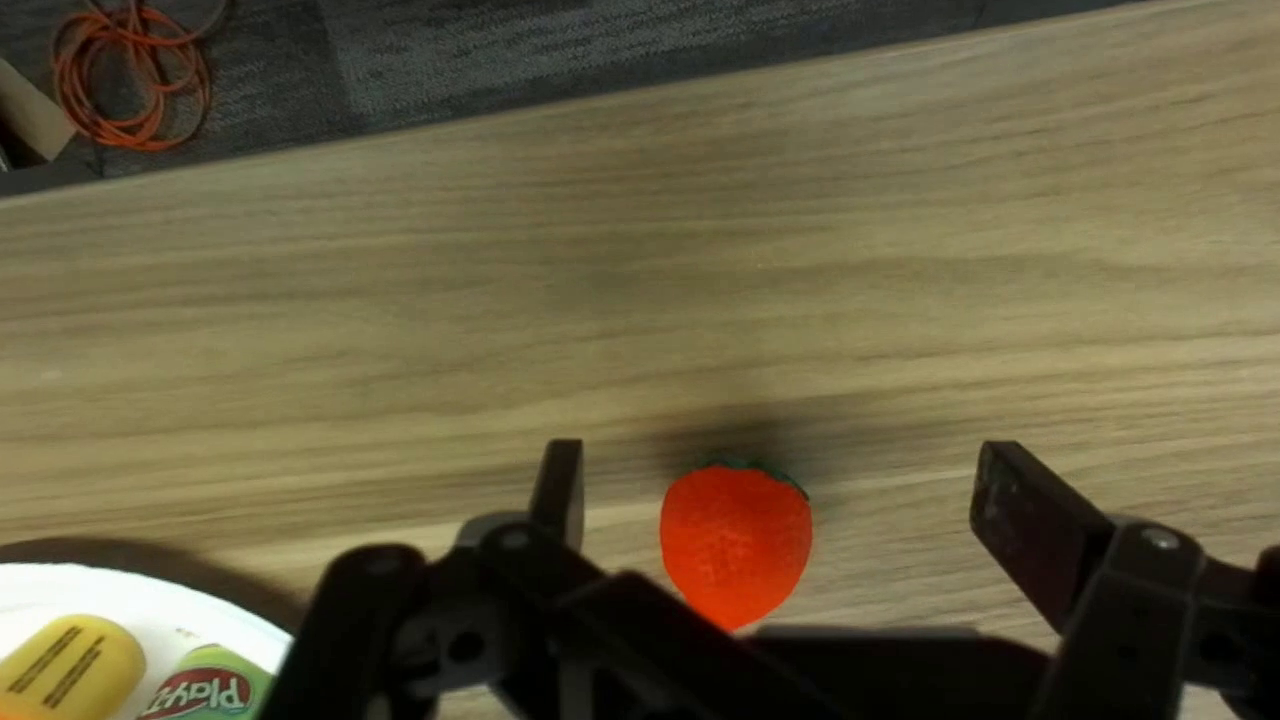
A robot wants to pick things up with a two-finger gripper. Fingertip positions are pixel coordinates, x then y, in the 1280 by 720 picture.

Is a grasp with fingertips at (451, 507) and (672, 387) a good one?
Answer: No

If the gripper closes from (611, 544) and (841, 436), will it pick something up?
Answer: Yes

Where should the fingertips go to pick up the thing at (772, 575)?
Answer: [[625, 524], [839, 482]]

